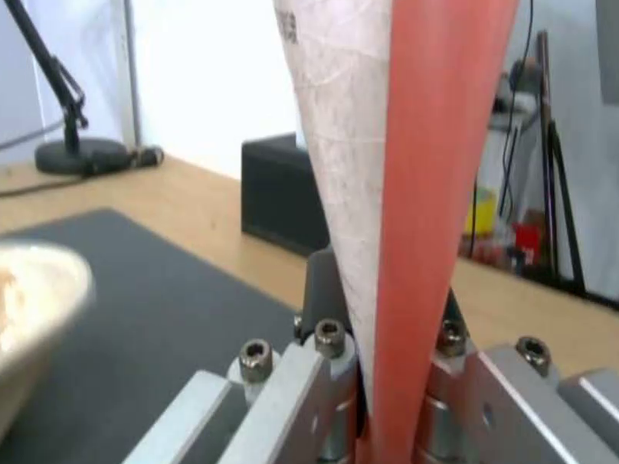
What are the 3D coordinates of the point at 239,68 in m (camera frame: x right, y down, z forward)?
(-0.129, -0.227, 0.705)

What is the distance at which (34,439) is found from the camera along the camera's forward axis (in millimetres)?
243

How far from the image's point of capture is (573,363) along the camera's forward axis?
1.050 ft

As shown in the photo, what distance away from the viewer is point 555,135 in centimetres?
218.6

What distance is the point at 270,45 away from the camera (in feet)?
2.129

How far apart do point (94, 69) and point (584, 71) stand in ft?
8.367

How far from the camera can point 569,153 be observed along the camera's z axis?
2.296 meters

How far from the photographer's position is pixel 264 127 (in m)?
0.691

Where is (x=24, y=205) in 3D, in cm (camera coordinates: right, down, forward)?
(-40.1, -2.8, 54.8)

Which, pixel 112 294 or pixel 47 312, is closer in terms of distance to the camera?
pixel 47 312

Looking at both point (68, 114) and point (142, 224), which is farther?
point (68, 114)

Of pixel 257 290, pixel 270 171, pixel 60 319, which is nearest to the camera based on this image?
pixel 60 319

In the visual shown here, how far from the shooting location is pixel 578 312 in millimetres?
388

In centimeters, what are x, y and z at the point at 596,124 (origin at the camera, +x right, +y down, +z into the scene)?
(176.4, -49.8, 217.5)

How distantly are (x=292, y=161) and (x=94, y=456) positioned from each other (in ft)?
0.979

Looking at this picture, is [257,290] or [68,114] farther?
[68,114]

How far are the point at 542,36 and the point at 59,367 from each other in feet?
8.763

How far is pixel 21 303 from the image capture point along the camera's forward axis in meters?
0.260

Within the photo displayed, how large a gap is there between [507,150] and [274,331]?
1.663 metres

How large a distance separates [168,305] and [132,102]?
0.687 metres

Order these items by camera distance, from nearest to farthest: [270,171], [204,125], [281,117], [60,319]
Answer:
[60,319], [270,171], [281,117], [204,125]

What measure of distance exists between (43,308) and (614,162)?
9.208 ft

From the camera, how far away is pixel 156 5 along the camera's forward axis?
82.7 cm
